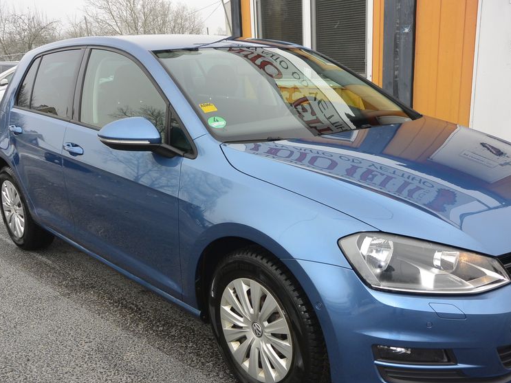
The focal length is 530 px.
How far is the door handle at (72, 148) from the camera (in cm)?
268.6
